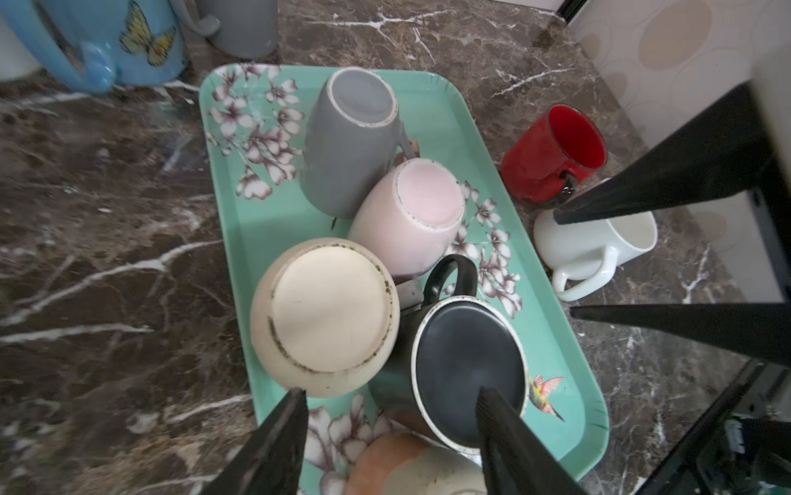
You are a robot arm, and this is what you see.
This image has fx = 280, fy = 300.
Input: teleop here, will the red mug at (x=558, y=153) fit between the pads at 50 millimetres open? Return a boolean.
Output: False
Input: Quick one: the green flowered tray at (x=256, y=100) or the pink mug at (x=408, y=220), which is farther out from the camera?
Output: The green flowered tray.
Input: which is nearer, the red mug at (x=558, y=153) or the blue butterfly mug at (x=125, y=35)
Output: The blue butterfly mug.
